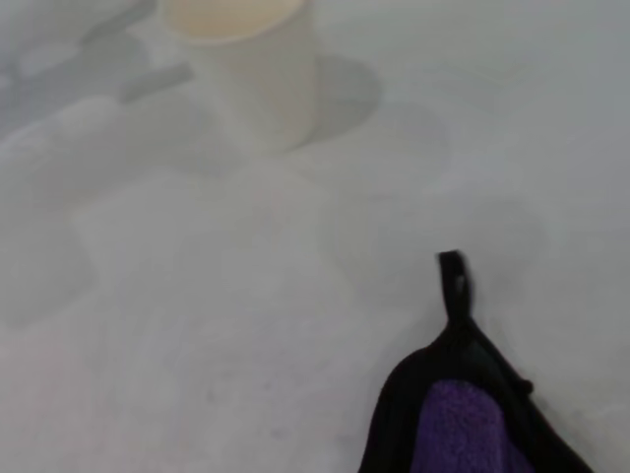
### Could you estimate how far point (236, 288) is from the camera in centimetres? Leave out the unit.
26.1

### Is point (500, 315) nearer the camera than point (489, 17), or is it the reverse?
point (500, 315)

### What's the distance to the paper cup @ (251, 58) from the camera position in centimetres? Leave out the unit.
25.0

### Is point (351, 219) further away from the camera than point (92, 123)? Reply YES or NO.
NO

